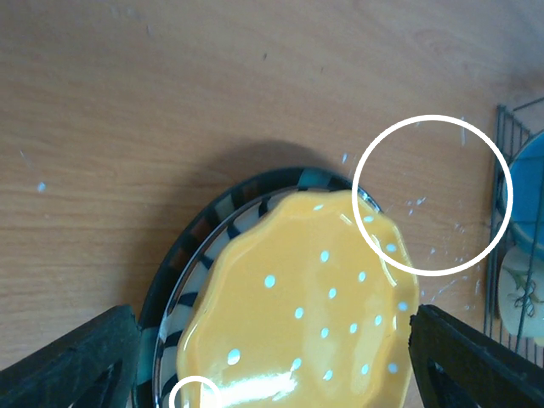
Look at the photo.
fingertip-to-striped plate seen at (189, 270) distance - 8.5 centimeters.
